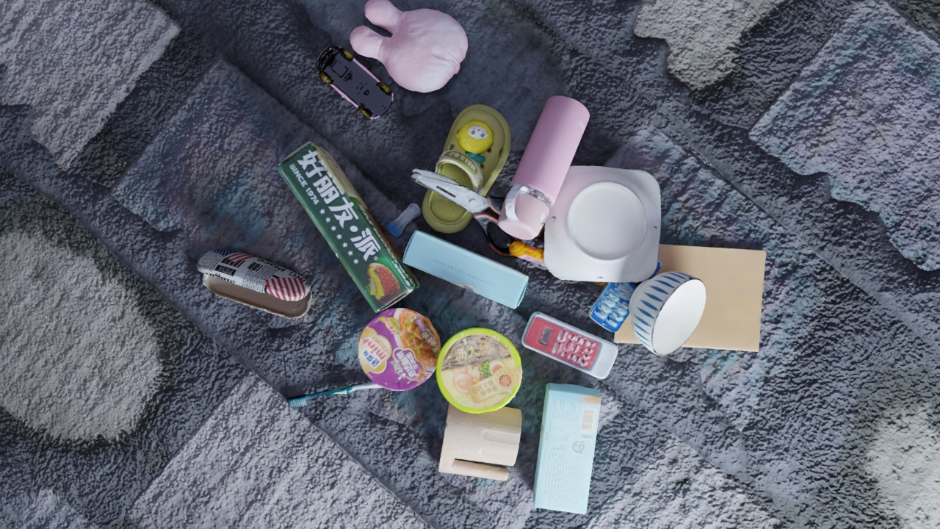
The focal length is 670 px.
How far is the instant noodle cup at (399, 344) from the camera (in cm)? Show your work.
Opposite edges: (357, 347), (441, 347)
Physical size parallel to the image plane ≈ 11.7 cm
Size in the image = 441 − 357 = 84 px
Depth = focal length × physical size / size in the image = 670 × 11.7 / 84 = 93.3 cm
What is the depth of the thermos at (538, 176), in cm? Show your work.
Opposite edges: (572, 98), (515, 237)
Physical size parallel to the image plane ≈ 20.3 cm
Size in the image = √((572 − 515)² + (237 − 98)²) = 150 px
Depth = focal length × physical size / size in the image = 670 × 20.3 / 150 = 90.7 cm
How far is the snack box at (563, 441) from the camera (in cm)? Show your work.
Opposite edges: (575, 385), (559, 511)
Physical size parallel to the image plane ≈ 18.2 cm
Size in the image = √((575 − 559)² + (511 − 385)²) = 127 px
Depth = focal length × physical size / size in the image = 670 × 18.2 / 127 = 96.0 cm
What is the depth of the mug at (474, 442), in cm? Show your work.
Opposite edges: (442, 441), (520, 441)
Physical size parallel to the image plane ≈ 11.0 cm
Size in the image = 520 − 442 = 78 px
Depth = focal length × physical size / size in the image = 670 × 11.0 / 78 = 94.5 cm
